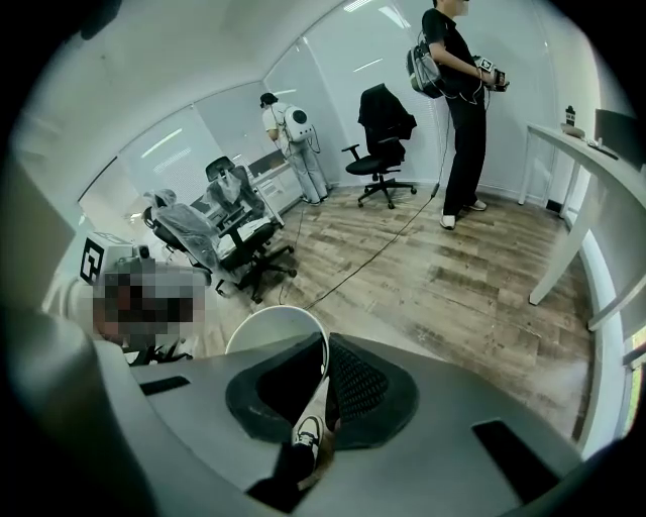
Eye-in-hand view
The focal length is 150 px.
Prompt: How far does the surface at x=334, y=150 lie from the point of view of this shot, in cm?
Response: 208 cm.

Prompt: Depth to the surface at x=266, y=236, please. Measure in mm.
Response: 1133 mm.

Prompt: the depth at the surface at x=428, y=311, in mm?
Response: 683 mm.

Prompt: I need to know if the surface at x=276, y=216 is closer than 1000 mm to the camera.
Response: No.

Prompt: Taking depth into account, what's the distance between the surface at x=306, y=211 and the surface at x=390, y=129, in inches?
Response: 61 in.

